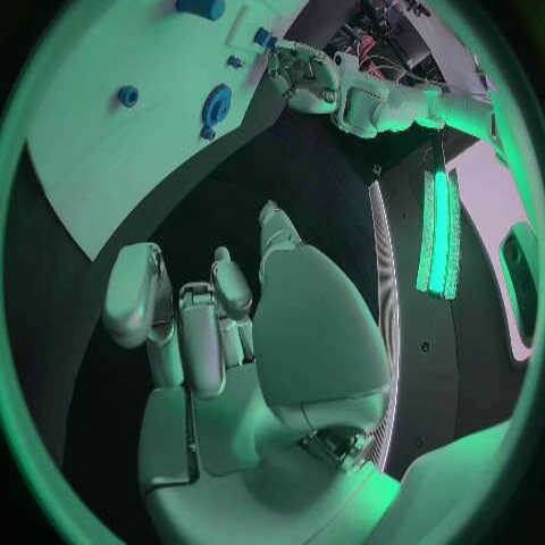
Tell me how much more distant the spot at pixel [375, 152] is than the spot at pixel [365, 263]. In centimetres, please. Digits only. -> 51
How far away from the viewer does the spot at pixel [336, 176] sit? In centimetres, please. Digits only. -> 161
Guess how far the spot at pixel [348, 184] is from the lens. In centimetres, please. Digits only. -> 171
Please tell me the depth of the spot at pixel [208, 123] as seen from the camera. In centimetres, please. Digits only. -> 19
